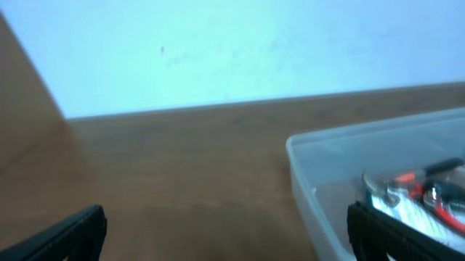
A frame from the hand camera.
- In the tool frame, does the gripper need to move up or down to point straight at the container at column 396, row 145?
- down
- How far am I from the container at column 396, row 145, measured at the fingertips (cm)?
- ~35.8cm
